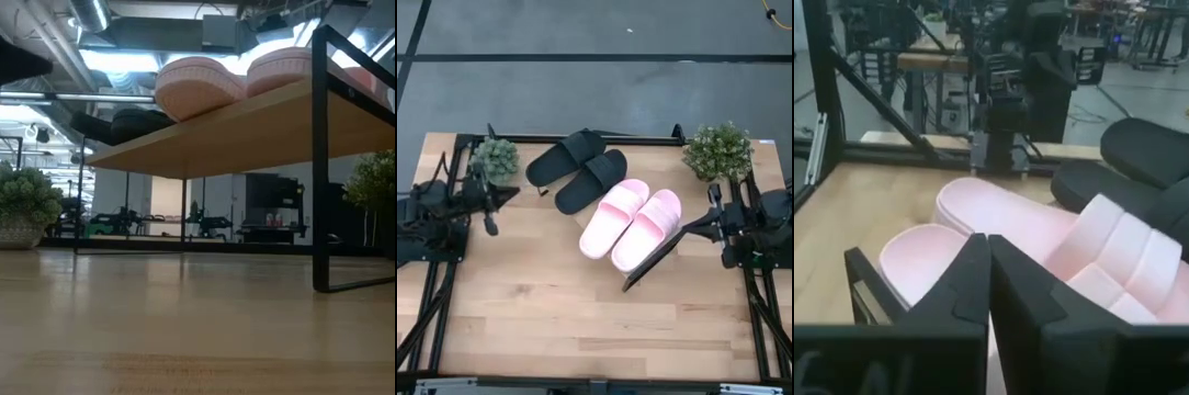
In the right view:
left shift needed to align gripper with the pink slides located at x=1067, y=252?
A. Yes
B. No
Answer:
B.
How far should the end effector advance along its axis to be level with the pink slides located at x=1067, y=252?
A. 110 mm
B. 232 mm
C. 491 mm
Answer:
A.
